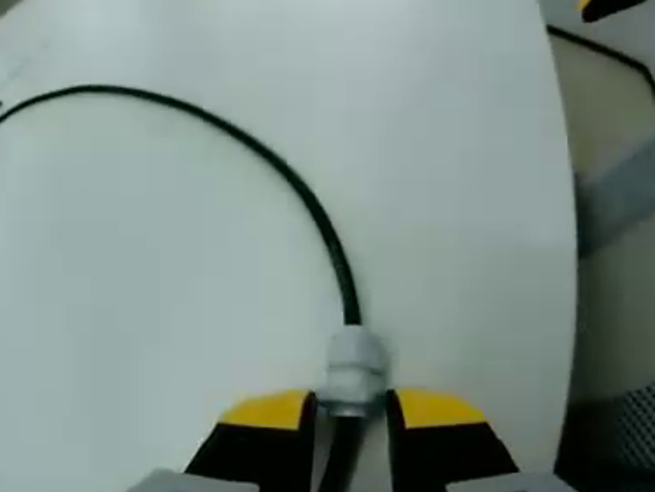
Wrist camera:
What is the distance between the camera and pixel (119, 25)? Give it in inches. Approximately 12.2 in.
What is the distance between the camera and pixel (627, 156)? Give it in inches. Approximately 5.8 in.
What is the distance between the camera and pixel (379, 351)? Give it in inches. Approximately 5.0 in.
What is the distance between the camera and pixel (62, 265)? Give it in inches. Approximately 6.3 in.
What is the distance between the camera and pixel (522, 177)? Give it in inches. Approximately 6.9 in.
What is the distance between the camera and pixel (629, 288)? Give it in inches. Approximately 5.1 in.
